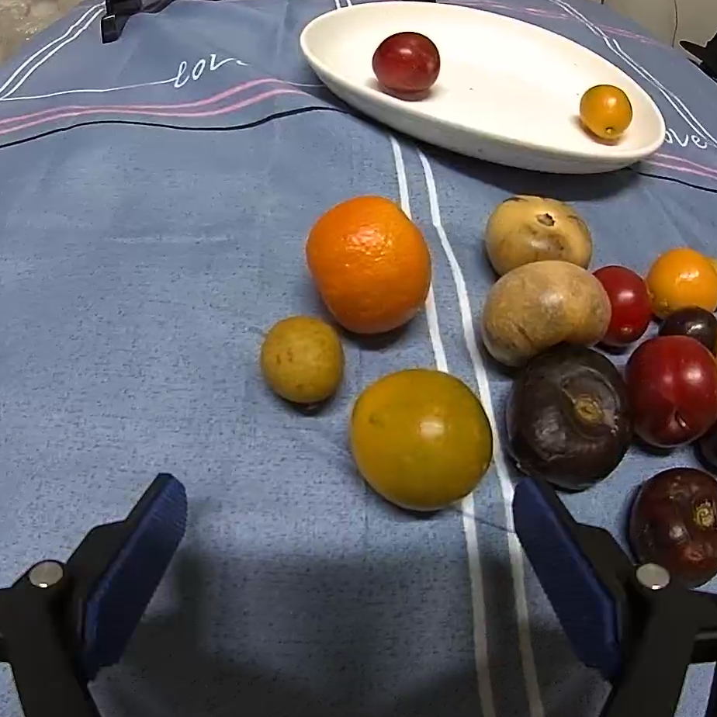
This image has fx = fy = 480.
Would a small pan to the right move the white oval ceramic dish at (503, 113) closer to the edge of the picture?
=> No
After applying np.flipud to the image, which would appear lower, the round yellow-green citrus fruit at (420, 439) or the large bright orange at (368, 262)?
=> The large bright orange
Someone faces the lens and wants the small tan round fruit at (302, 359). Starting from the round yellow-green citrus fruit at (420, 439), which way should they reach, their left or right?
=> Right
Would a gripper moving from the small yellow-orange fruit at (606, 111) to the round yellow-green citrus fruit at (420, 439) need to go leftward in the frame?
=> Yes
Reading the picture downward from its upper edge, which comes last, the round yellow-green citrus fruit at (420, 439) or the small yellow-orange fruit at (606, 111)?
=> The round yellow-green citrus fruit
